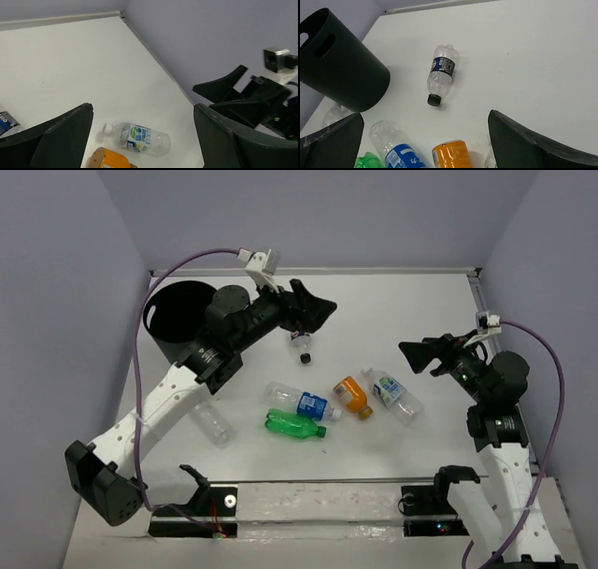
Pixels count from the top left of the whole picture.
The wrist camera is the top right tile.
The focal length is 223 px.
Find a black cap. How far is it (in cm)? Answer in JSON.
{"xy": [434, 100], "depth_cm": 50.0}
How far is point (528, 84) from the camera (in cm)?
43.8
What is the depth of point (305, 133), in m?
0.761
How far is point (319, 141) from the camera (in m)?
0.093
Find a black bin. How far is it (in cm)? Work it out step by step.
Pixel: (337, 63)
Opposite edges: (312, 88), (359, 41)
Size in the image = sqrt((359 - 312)^2 + (88 - 41)^2) = 66 px
Physical size: about 16.9 cm
Distance = focal length * physical size / size in the image = 223 * 16.9 / 66 = 57.1 cm
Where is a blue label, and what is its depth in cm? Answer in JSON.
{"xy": [399, 160], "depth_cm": 41.9}
